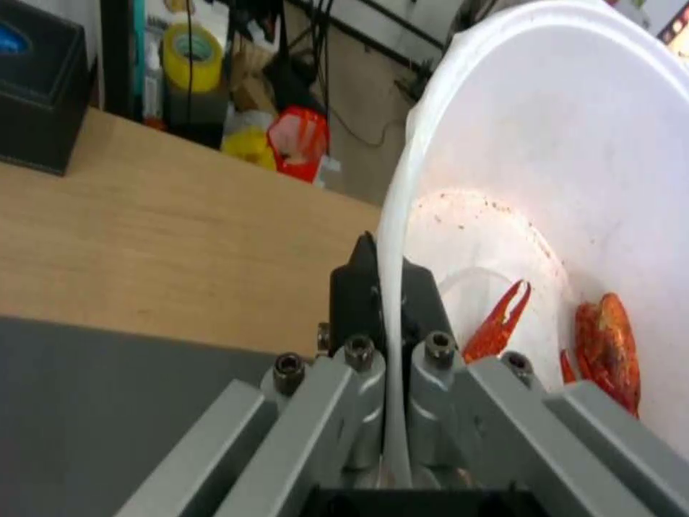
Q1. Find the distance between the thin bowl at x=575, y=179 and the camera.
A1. It's 21.2 cm away.

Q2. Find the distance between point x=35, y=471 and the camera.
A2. It's 32.8 cm away.

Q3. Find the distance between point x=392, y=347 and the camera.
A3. It's 10.9 cm away.

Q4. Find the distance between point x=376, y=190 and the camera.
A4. It's 201.8 cm away.

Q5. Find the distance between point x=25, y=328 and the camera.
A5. It's 37.2 cm away.

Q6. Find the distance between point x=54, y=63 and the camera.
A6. It's 42.1 cm away.

